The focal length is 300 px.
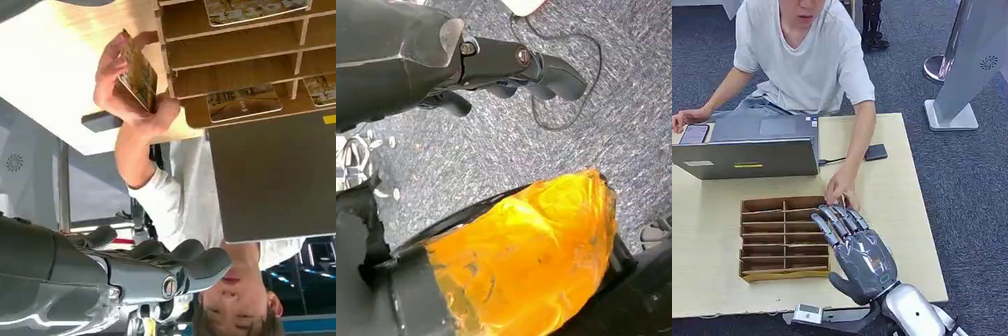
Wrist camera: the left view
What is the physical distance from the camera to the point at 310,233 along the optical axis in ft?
1.079

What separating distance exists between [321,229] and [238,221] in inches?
3.37

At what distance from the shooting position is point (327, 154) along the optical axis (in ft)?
1.214

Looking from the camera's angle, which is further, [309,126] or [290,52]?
[309,126]

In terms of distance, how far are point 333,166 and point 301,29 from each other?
0.196 m

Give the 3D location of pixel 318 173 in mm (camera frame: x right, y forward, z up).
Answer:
(174, 362, -6)

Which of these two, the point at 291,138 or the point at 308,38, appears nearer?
the point at 308,38

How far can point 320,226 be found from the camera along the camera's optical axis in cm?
33.1

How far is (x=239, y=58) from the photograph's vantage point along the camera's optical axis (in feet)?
0.755

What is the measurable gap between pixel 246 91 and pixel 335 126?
0.196 m

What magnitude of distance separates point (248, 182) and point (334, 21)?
0.190 meters

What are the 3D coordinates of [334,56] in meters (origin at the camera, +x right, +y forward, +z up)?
(0.129, 0.243, 0.087)

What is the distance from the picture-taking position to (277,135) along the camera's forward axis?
1.292ft

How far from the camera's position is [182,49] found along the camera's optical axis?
242mm

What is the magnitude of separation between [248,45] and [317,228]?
21.0cm

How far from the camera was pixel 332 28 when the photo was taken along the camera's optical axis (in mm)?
226

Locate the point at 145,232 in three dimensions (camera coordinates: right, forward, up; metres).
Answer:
(-0.150, 2.013, -0.427)

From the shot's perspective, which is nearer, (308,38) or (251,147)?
(308,38)

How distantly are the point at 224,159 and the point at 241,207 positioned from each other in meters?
0.066

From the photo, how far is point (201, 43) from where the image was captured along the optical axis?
241 mm

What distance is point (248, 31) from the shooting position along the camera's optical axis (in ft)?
0.782
